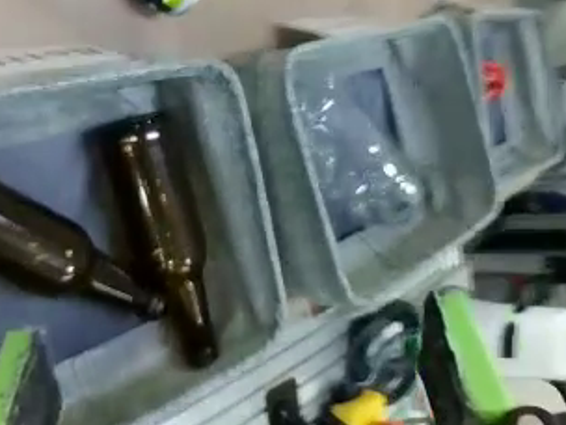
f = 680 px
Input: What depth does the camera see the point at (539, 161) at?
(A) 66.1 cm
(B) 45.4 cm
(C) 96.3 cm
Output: C
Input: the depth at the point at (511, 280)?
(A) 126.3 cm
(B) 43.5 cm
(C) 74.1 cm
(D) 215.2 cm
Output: D
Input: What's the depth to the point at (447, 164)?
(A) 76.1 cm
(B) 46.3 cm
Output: A
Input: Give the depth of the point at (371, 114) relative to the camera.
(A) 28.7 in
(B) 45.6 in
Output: A
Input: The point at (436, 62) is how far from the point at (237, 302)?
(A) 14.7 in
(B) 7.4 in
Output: A
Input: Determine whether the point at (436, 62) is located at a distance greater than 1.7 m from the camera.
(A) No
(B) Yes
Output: A
